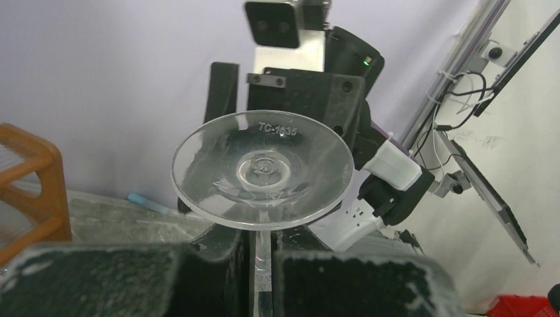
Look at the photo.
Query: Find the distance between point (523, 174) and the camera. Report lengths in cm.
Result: ~109.2 centimeters
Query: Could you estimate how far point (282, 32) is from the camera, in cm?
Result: ~21.9 centimeters
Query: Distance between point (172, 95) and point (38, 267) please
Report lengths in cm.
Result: ~67.0 centimeters
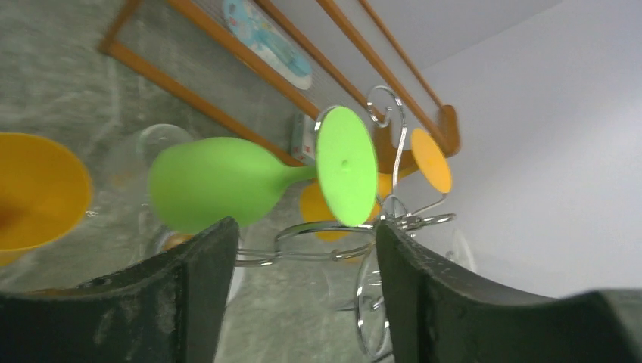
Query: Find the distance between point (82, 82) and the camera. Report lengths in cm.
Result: ~41.2 centimeters
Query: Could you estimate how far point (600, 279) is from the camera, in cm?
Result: ~61.7 centimeters
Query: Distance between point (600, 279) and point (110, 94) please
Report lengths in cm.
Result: ~89.2 centimeters
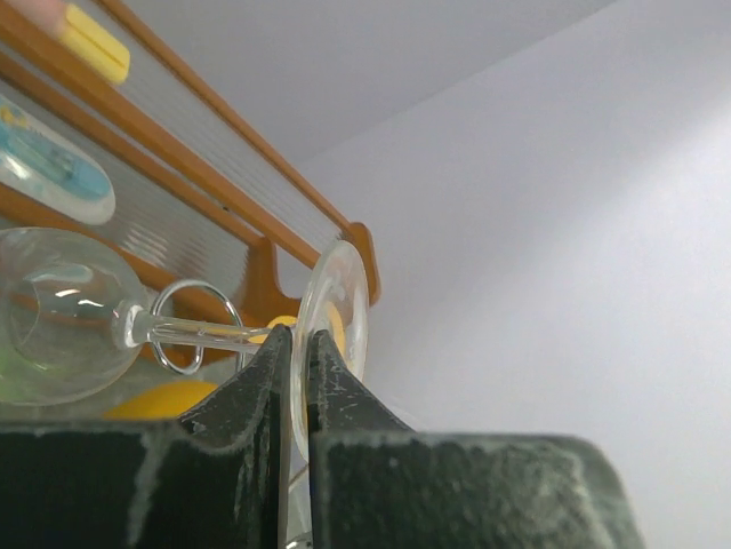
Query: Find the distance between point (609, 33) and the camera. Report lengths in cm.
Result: ~72.3 centimeters
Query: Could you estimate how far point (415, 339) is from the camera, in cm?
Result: ~78.2 centimeters
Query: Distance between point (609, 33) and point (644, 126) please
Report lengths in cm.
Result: ~14.7 centimeters
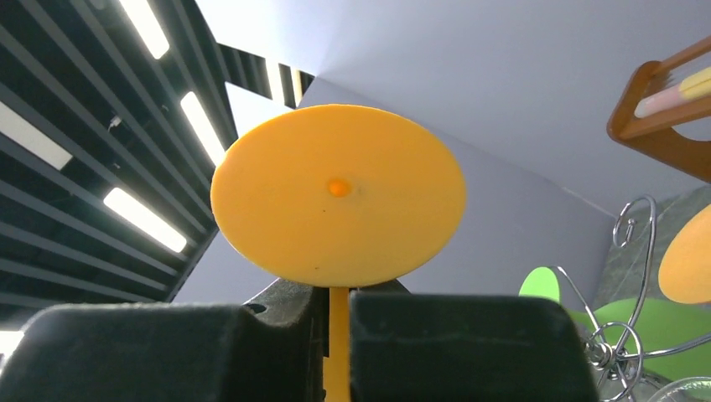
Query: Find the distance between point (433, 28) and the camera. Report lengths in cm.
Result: ~68.6 centimeters
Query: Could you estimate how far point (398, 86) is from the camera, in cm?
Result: ~88.6 centimeters
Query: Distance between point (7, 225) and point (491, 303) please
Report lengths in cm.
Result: ~232.3 centimeters
